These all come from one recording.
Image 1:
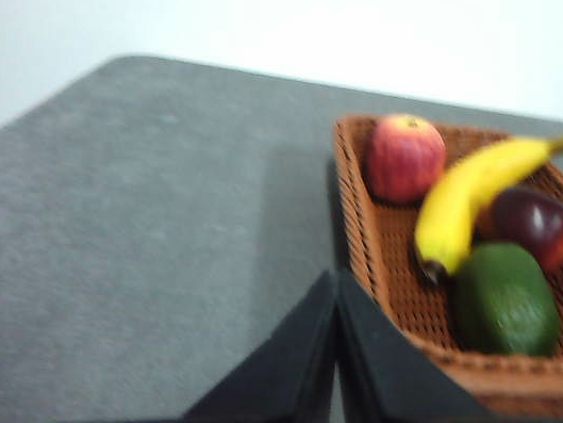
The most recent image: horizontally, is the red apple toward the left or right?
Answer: right
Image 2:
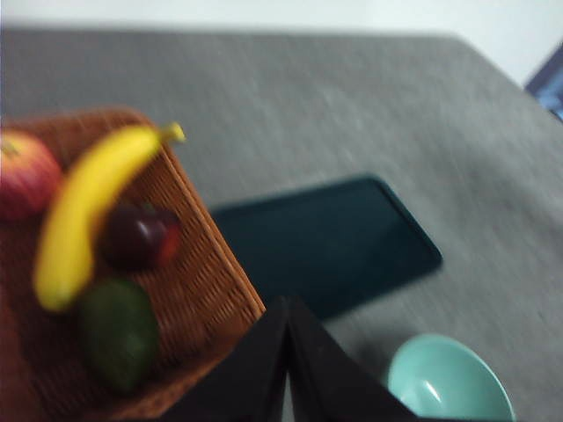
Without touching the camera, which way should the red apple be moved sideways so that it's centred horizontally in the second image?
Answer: right
